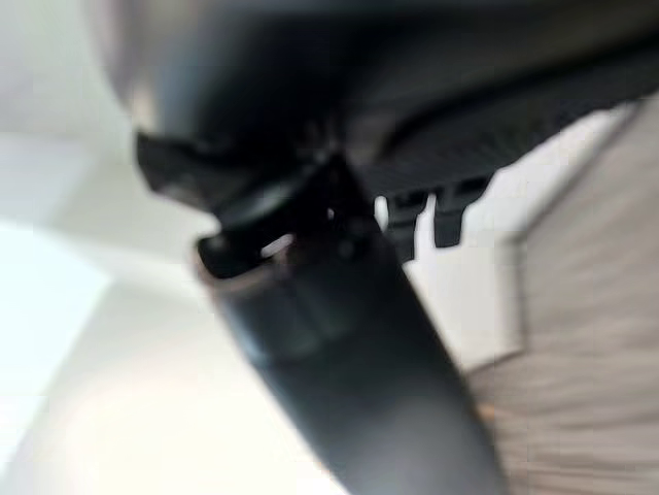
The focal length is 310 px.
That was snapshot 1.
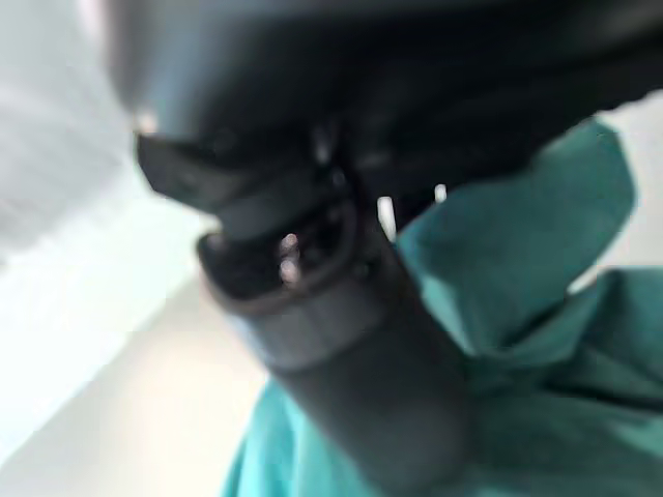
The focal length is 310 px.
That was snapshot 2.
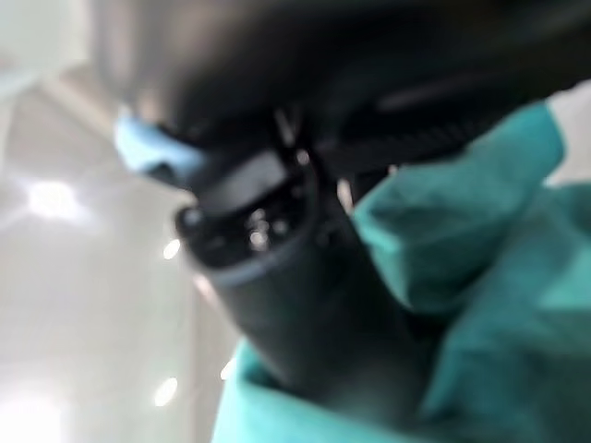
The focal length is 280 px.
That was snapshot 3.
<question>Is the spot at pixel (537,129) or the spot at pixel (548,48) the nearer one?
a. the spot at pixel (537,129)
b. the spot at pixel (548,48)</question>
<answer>b. the spot at pixel (548,48)</answer>
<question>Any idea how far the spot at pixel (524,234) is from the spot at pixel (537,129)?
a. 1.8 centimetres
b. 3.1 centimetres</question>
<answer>b. 3.1 centimetres</answer>
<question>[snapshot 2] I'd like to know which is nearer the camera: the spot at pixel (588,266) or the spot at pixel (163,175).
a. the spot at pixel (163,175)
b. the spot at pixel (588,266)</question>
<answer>a. the spot at pixel (163,175)</answer>
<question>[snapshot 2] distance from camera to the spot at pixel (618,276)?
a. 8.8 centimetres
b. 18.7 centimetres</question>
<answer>a. 8.8 centimetres</answer>
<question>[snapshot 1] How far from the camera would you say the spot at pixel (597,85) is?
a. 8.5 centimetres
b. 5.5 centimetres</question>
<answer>b. 5.5 centimetres</answer>
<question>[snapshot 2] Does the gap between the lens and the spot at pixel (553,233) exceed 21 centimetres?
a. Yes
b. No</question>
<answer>b. No</answer>
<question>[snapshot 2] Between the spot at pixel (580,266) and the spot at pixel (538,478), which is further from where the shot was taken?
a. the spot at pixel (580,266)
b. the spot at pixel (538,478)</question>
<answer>a. the spot at pixel (580,266)</answer>
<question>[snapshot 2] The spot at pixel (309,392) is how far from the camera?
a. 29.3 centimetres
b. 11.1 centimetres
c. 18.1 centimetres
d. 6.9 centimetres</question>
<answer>d. 6.9 centimetres</answer>
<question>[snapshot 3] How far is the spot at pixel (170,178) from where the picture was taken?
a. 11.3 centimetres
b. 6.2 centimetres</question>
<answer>b. 6.2 centimetres</answer>
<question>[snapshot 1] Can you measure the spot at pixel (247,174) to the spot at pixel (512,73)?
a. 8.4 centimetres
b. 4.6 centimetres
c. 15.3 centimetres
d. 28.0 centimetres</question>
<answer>b. 4.6 centimetres</answer>
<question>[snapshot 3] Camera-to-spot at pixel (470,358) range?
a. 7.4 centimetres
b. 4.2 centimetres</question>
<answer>a. 7.4 centimetres</answer>
